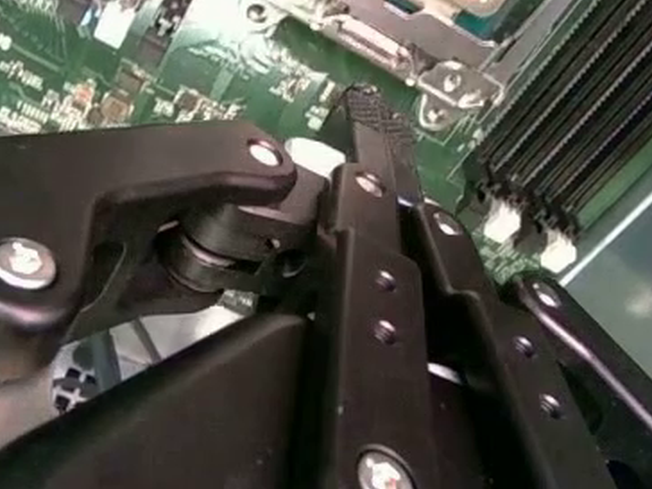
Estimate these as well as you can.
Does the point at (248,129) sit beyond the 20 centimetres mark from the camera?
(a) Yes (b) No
b
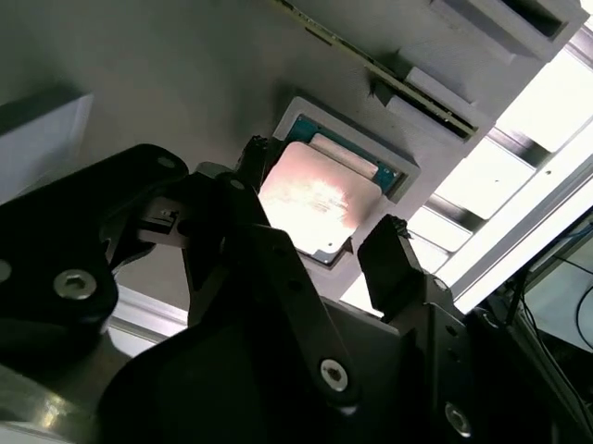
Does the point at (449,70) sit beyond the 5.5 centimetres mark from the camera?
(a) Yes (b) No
a
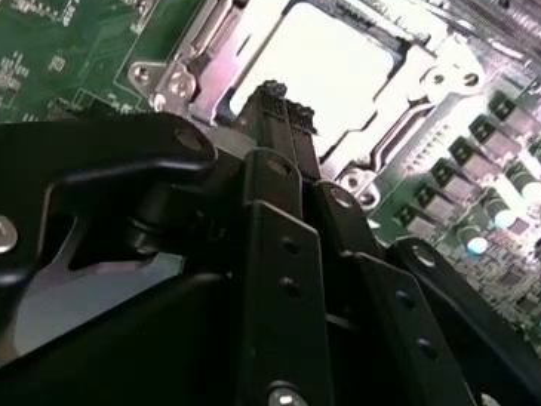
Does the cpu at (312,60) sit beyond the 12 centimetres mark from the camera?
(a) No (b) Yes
b
